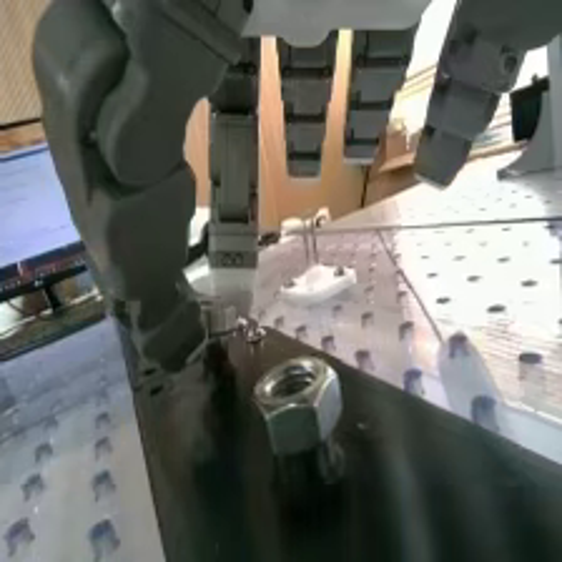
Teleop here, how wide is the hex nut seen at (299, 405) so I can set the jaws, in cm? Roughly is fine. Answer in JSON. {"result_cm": 2}
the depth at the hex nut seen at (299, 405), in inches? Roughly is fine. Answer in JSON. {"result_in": 3}
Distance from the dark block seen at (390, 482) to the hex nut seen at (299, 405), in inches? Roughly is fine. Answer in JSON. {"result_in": 1}
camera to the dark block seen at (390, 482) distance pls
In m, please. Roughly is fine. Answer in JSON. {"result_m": 0.07}
